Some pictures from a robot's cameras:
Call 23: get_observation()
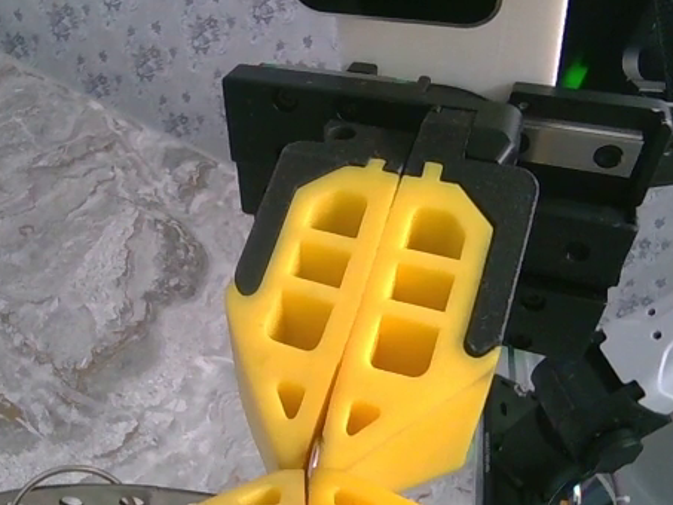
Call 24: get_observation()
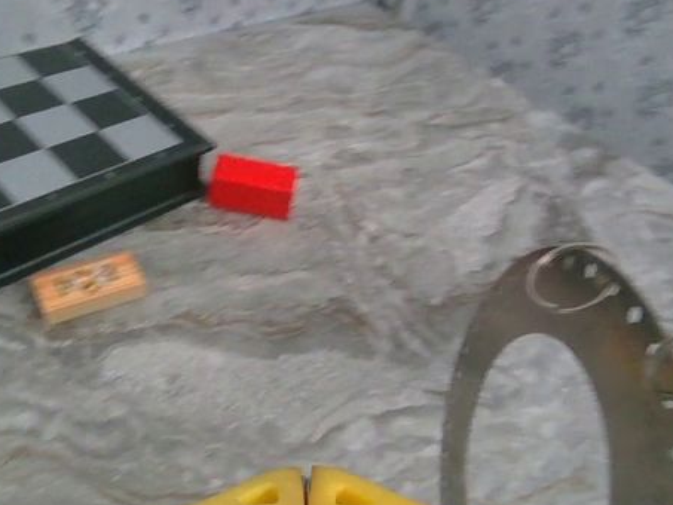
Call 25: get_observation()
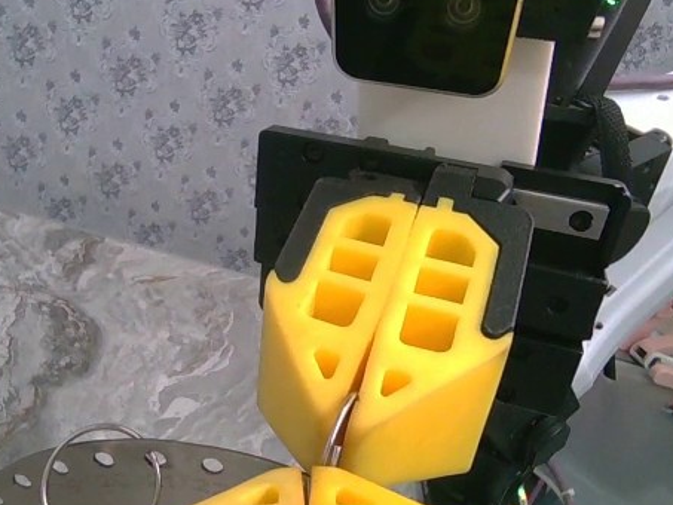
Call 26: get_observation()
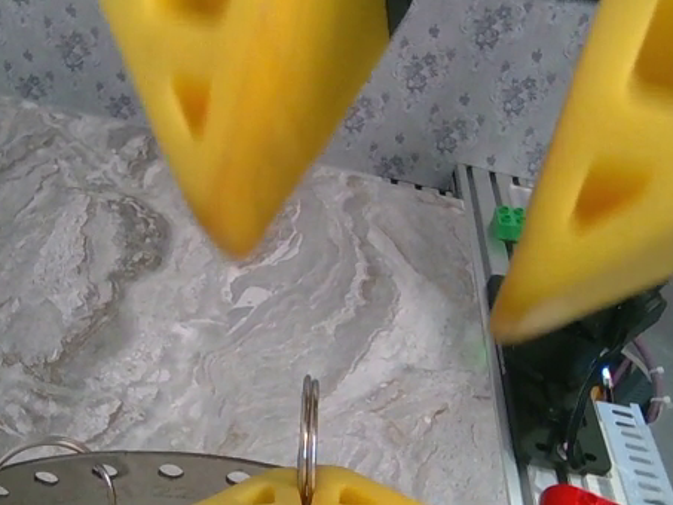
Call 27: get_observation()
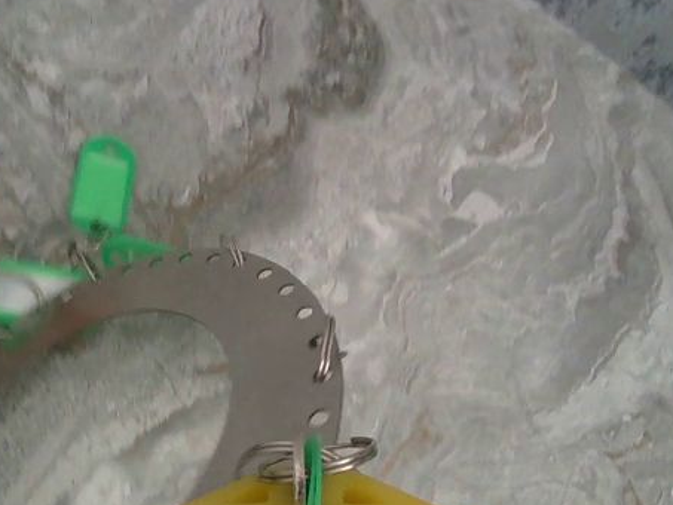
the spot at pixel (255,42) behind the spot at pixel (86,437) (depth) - 123 millimeters
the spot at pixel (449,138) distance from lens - 339 millimeters
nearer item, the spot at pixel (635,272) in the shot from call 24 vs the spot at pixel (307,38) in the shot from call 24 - the spot at pixel (635,272) in the shot from call 24
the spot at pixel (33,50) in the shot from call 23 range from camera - 740 millimeters
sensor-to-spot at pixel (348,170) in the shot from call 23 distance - 121 millimeters
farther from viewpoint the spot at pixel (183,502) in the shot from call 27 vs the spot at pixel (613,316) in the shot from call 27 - the spot at pixel (613,316) in the shot from call 27
